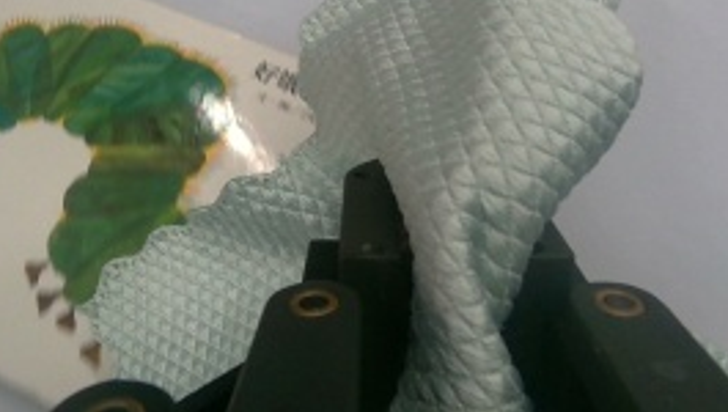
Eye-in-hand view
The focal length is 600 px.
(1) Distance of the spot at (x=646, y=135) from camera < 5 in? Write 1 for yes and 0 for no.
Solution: 0
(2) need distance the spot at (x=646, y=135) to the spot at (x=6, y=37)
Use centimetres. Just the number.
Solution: 22.7
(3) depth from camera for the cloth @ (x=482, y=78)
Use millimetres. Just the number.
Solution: 82
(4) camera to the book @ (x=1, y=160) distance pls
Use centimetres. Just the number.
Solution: 18.3
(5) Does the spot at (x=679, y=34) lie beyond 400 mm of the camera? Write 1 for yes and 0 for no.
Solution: 0
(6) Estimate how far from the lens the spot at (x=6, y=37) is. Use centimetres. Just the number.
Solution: 20.4
